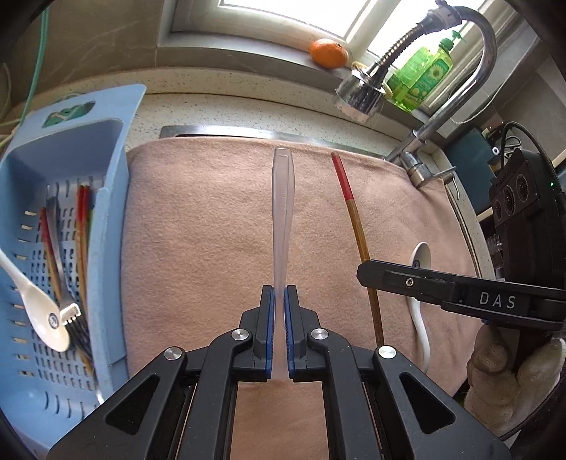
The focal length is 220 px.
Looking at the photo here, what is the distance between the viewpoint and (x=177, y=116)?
257 mm

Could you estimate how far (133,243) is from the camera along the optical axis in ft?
0.47

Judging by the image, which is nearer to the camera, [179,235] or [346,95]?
[179,235]

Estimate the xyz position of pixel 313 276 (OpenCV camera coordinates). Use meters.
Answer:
(0.030, 0.036, 0.186)

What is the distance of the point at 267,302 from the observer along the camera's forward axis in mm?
102

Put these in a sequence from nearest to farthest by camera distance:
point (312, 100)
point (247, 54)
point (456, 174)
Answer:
1. point (247, 54)
2. point (312, 100)
3. point (456, 174)

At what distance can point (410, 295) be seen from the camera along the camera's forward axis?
0.356 ft

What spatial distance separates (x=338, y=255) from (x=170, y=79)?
35.7cm

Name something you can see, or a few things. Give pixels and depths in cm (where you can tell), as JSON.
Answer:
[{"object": "pink cloth", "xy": [198, 226], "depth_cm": 16.7}, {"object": "fork", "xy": [67, 304]}, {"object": "green soap bottle", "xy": [421, 74], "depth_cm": 30.8}, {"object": "clear plastic utensil handle", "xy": [282, 212]}, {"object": "white spoon", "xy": [35, 304]}, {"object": "blue slotted utensil basket", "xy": [106, 219], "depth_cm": 10.0}]

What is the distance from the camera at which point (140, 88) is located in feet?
0.48

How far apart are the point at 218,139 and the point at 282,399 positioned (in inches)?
9.71

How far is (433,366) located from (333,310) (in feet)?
0.59

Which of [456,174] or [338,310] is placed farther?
[456,174]

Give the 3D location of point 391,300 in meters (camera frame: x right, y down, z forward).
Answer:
(0.122, 0.070, 0.205)

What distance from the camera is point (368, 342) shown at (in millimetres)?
177

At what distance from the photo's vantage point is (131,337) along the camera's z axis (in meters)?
0.12

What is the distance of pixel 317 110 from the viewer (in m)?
0.38

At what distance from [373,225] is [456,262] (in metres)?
0.21
